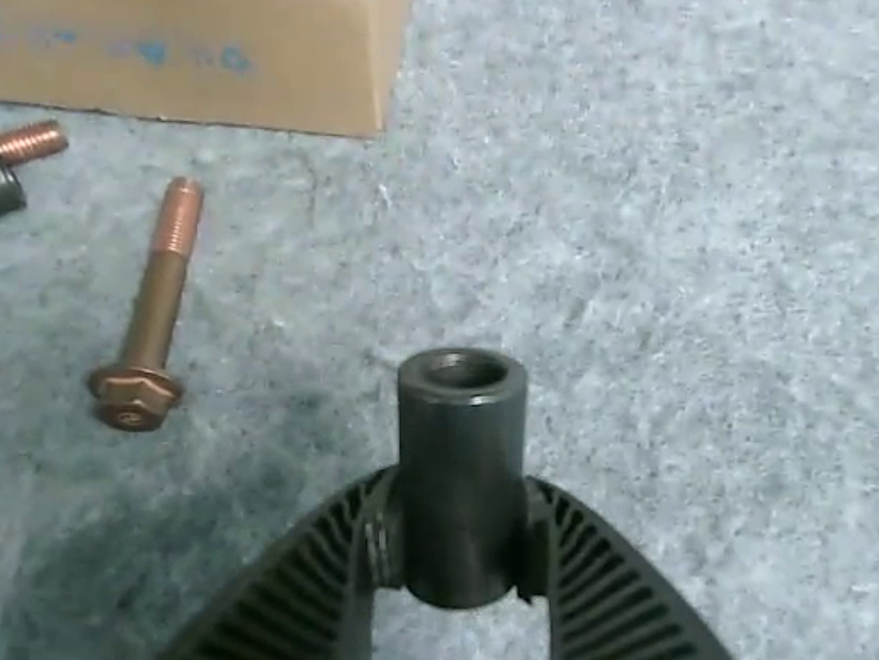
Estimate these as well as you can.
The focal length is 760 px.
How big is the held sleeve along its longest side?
40 millimeters
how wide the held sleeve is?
18 millimeters
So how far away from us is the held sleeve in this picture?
108 millimeters
